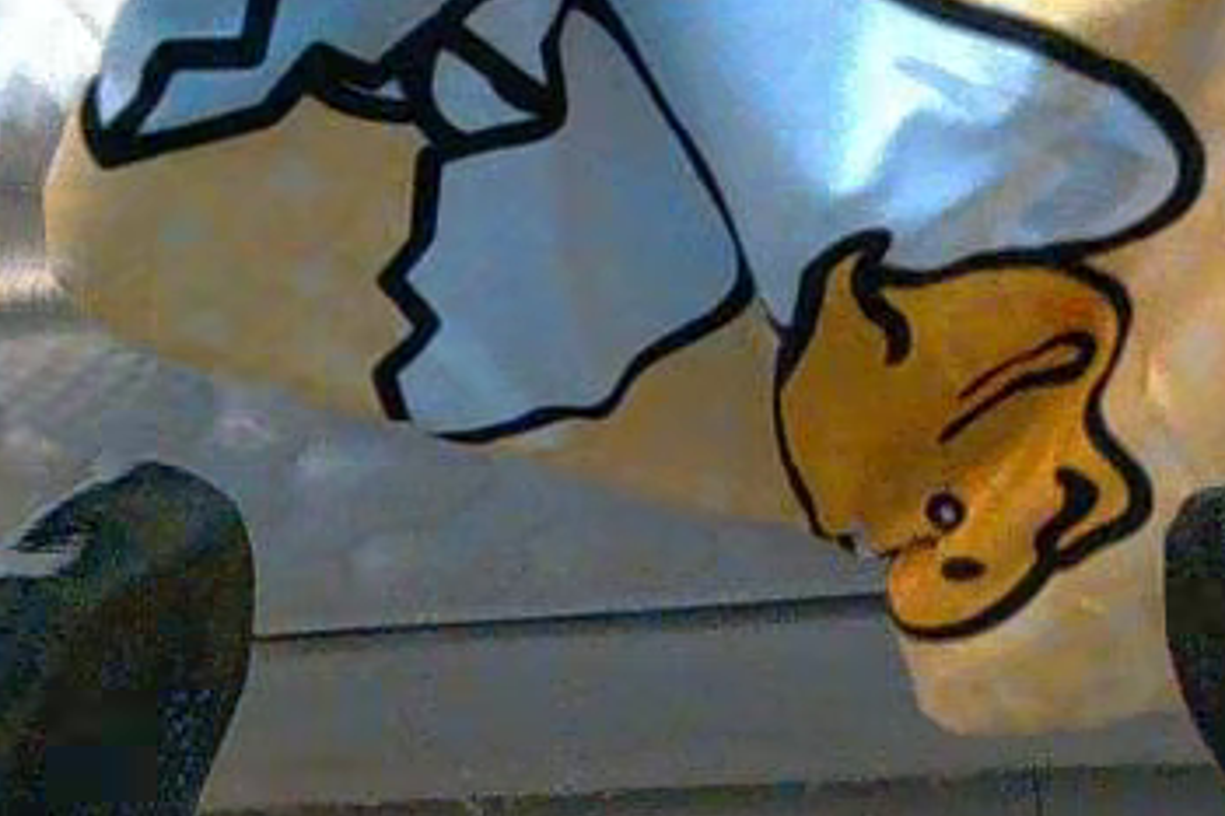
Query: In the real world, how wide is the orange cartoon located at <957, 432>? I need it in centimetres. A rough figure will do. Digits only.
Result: 8
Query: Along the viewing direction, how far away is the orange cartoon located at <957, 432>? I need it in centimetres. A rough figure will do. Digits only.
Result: 36
